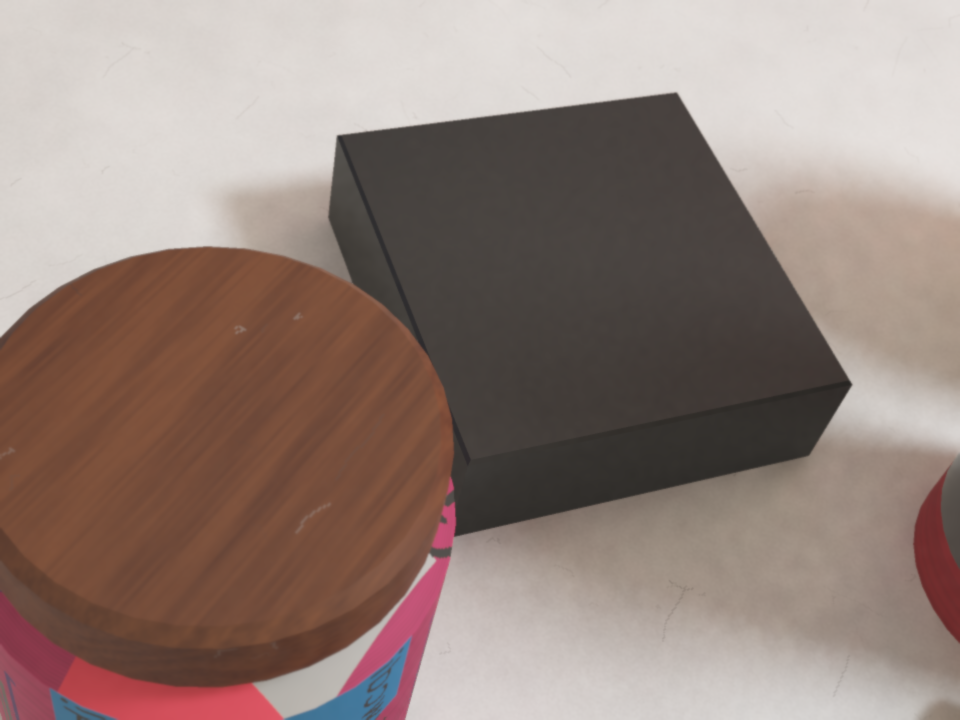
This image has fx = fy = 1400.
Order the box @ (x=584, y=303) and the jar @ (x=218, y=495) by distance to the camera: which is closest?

the jar

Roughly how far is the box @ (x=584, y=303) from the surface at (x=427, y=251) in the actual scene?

1.4 inches

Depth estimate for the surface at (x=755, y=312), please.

12.0 inches

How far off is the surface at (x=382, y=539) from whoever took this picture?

7.0 inches

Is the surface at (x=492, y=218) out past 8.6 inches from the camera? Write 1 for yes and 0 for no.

1

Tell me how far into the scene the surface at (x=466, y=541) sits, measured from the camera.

11.5 inches

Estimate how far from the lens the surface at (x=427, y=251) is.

11.8 inches

